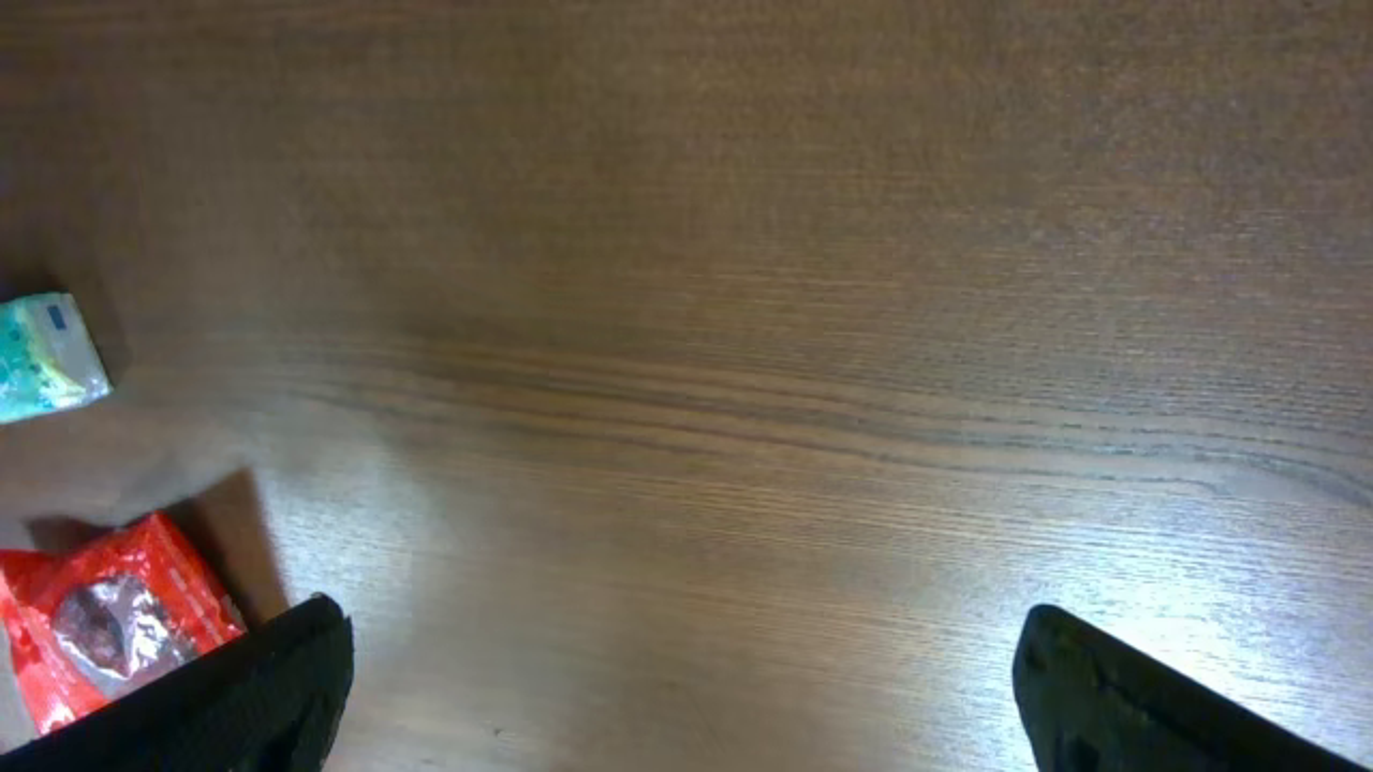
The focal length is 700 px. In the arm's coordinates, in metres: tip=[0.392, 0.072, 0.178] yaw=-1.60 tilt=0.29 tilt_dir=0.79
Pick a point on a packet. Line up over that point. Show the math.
Packet: at (54, 378)
Spot straight below the gripper: (786, 368)
Gap right in the image: about -0.345 m
Gap up in the image: about -0.019 m
Image right, in the arm's axes = (cos(yaw), sin(yaw)) = (cos(-1.60), sin(-1.60)) = (-0.029, -1.000)
Image up, in the arm's axes = (-sin(yaw), cos(yaw)) = (1.000, -0.029)
Move = gap right * image right + gap up * image up = -0.345 * (-0.029, -1.000) + (-0.019) * (1.000, -0.029) = (-0.009, 0.346) m
Target = tip + move = (0.392, 0.072) + (-0.009, 0.346) = (0.383, 0.418) m
Length of the move = sqrt((-0.009)^2 + 0.346^2) = 0.346 m
Already lined up (within 0.02 m)? 0.346 >= 0.02, so no
